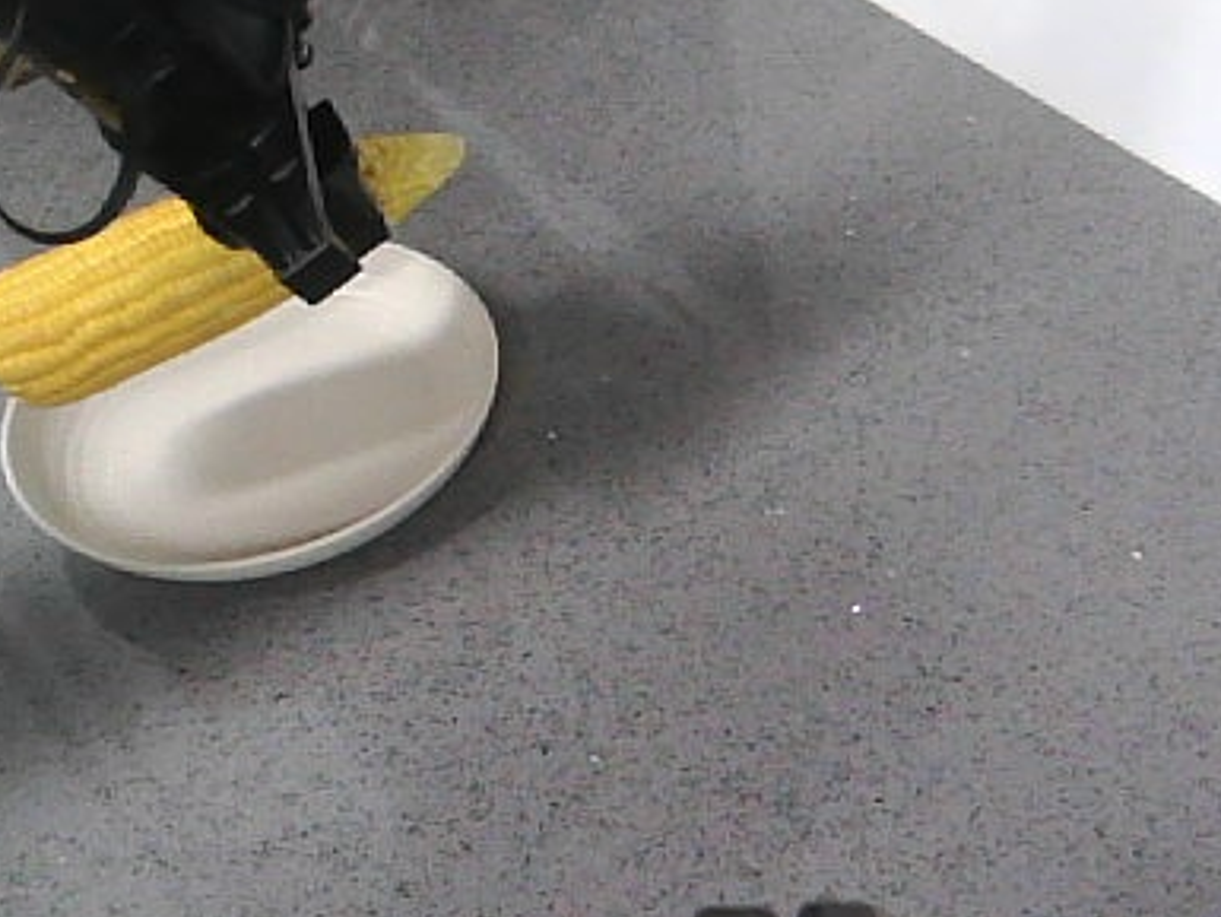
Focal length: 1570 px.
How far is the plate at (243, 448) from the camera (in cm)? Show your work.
True size ~ 17.9 cm
Endpoints: (45, 532), (495, 343)
Size in the image = sqrt((495 - 45)**2 + (532 - 343)**2) = 488 px
Distance = focal length * true size / size in the image = 1570 * 17.9 / 488 = 57.6 cm
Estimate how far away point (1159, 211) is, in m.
0.70
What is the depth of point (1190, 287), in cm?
66.7
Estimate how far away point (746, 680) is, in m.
0.54
